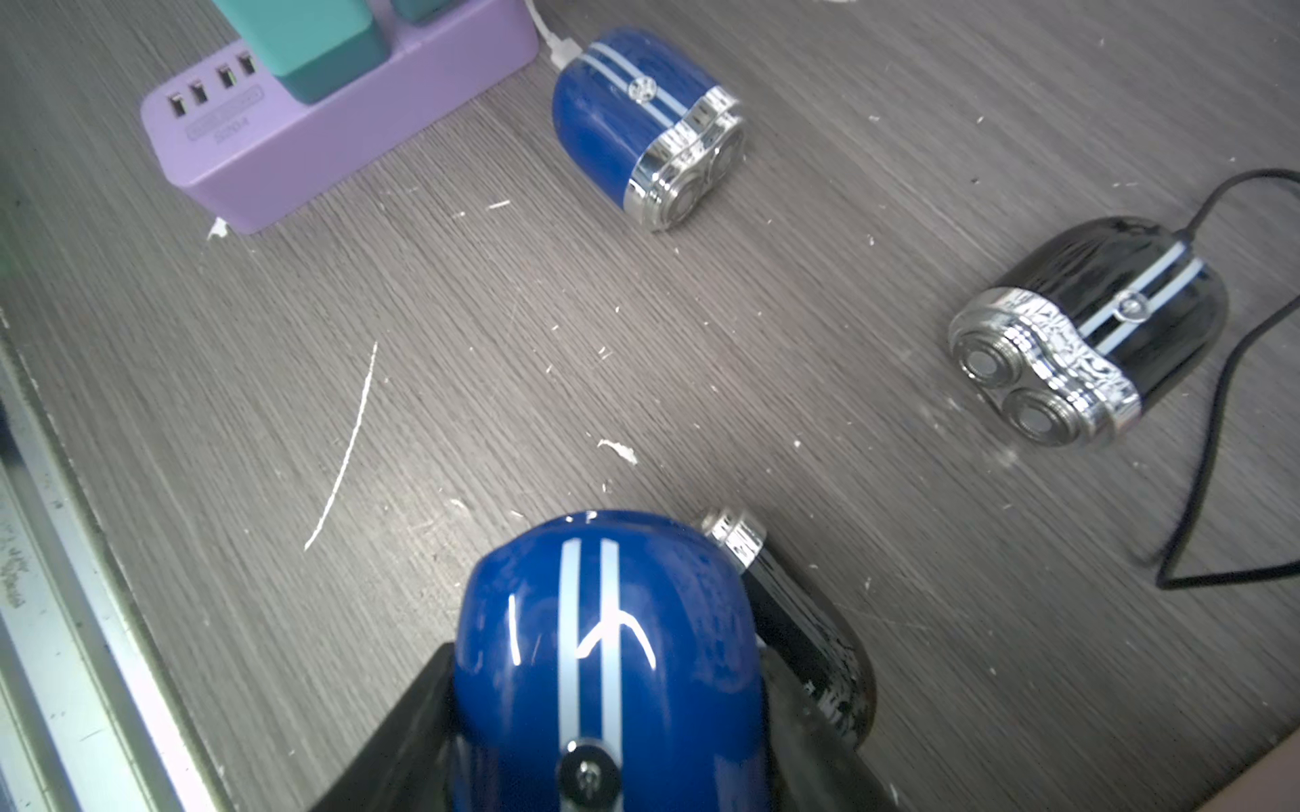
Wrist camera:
how far away is the purple power strip from the camera in this shot
(in cm) Number only.
17.4
Please work out how wide the blue shaver @ (647, 116) is. (in cm) Number only.
6.7
From where this photo was taken, how far away is the blue shaver @ (647, 116) (cm)? Number only.
15.9
